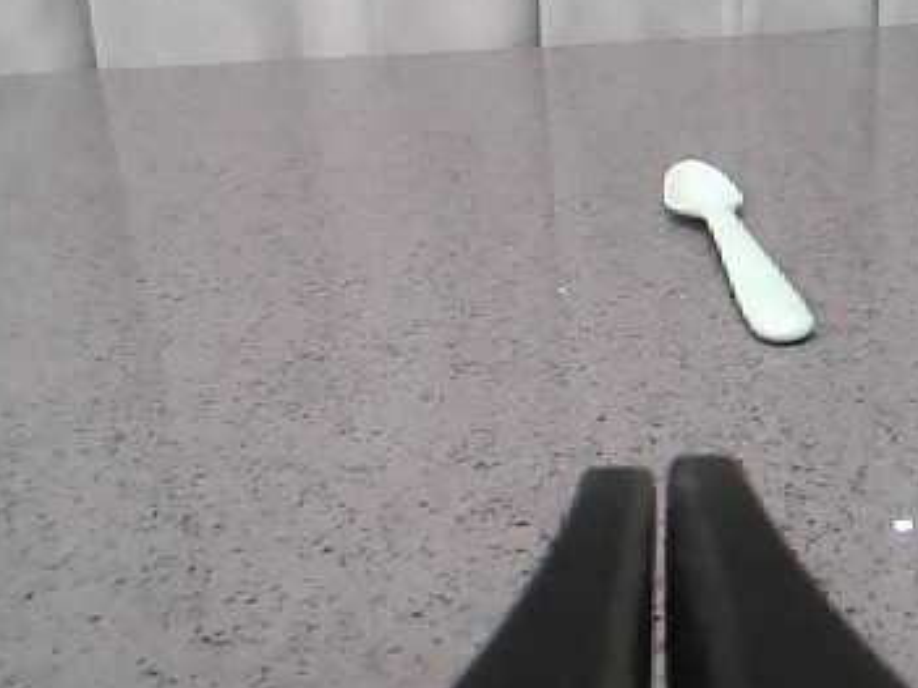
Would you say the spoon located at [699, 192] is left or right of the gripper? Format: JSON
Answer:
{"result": "right"}
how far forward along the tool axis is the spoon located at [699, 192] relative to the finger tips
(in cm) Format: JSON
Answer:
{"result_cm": 41.3}
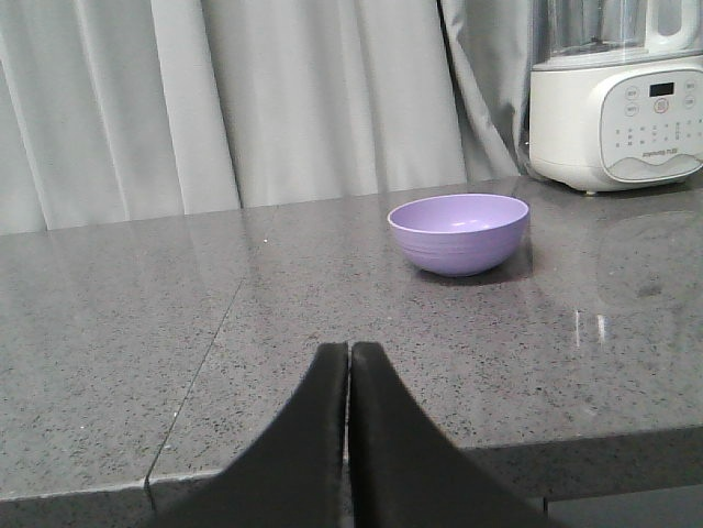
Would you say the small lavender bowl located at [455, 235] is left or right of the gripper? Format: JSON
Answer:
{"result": "right"}
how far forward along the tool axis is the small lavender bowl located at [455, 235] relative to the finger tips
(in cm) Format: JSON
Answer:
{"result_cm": 34.2}
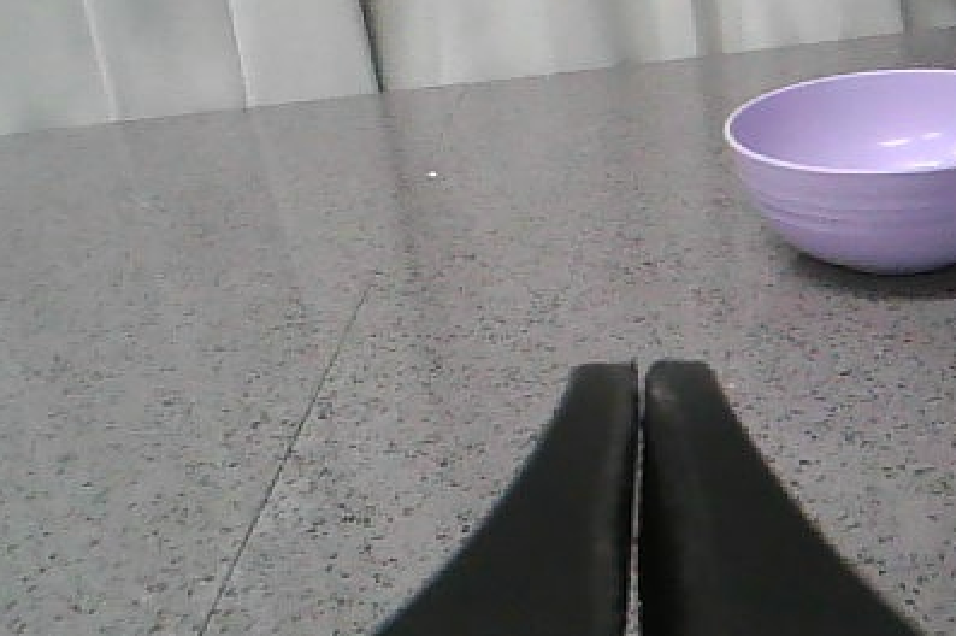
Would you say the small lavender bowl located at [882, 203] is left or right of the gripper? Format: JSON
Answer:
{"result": "right"}
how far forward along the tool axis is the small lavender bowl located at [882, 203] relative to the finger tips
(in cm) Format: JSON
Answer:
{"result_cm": 29.3}
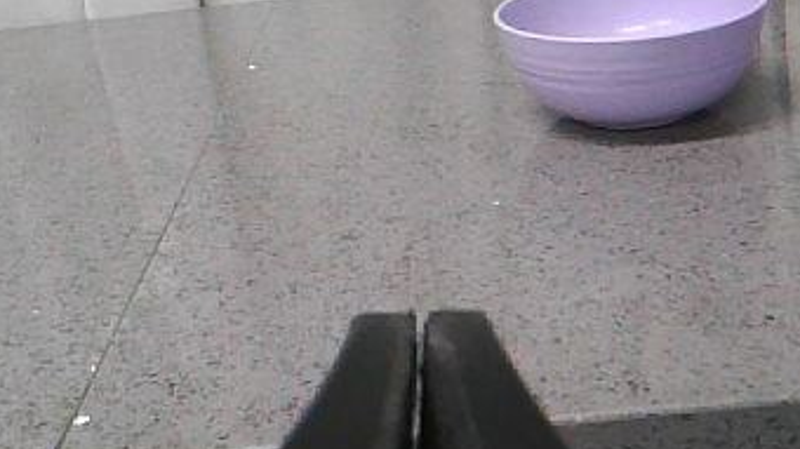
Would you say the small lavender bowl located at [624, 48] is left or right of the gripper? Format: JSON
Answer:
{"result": "right"}
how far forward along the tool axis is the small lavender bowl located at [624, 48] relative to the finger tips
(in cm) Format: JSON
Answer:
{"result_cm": 39.9}
